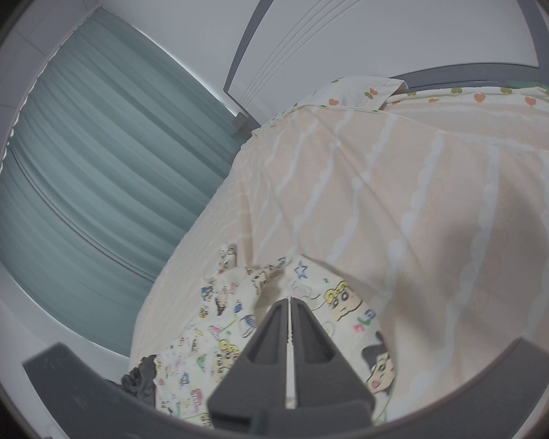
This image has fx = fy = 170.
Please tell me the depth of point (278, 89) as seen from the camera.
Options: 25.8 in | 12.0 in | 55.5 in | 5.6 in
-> 25.8 in
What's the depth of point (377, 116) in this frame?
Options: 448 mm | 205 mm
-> 205 mm
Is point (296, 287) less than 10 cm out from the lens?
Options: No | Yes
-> No
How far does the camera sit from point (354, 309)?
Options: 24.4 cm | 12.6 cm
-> 12.6 cm
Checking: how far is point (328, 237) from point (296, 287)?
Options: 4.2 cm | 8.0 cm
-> 8.0 cm
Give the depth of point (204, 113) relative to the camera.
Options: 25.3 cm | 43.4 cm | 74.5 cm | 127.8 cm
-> 127.8 cm
